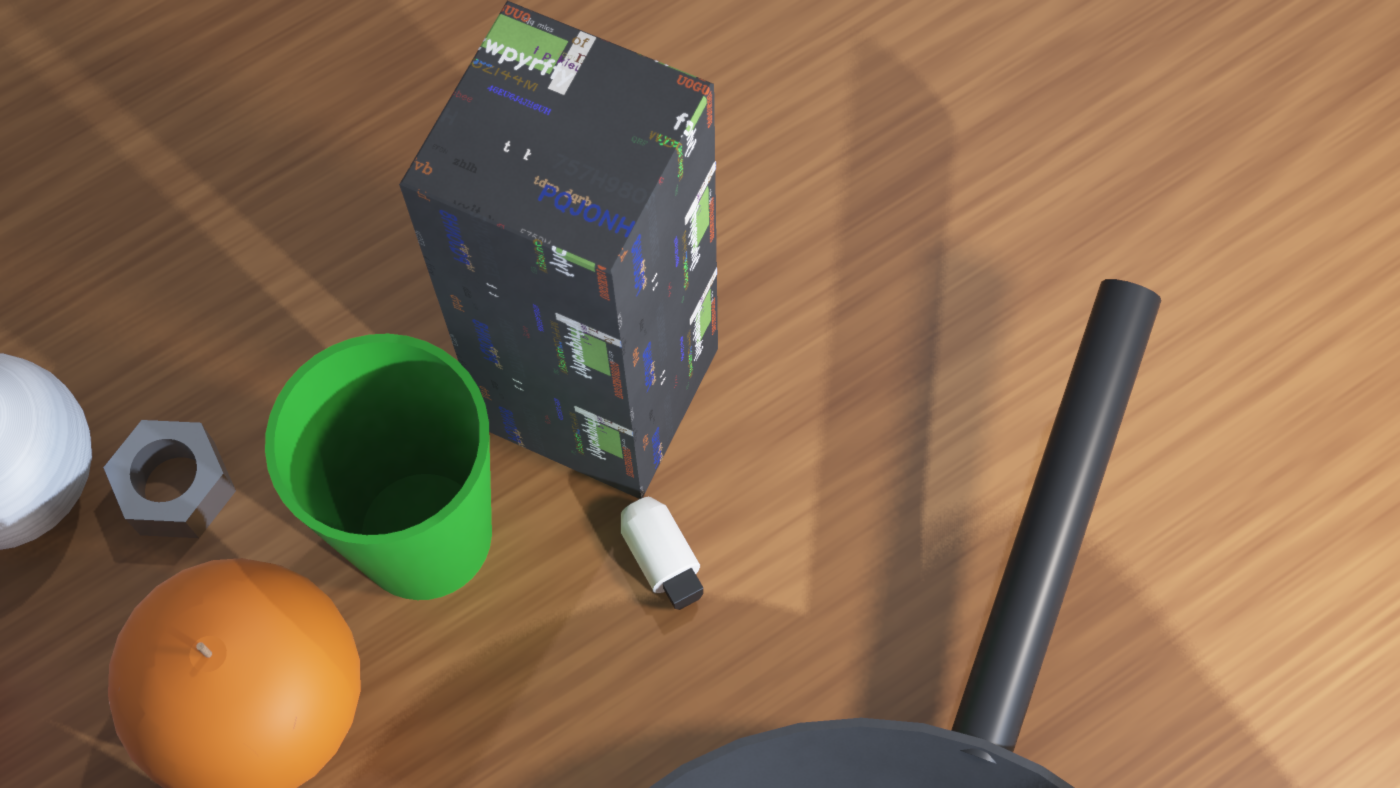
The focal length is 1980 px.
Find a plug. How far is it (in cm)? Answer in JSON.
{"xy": [661, 551], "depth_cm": 71.6}
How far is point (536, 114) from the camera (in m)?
0.573
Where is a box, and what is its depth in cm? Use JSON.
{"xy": [574, 242], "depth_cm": 55.8}
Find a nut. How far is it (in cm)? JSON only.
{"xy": [155, 451], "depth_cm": 73.9}
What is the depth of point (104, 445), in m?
0.753
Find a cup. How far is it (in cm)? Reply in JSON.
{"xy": [388, 461], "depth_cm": 72.7}
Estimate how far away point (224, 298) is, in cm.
77.5
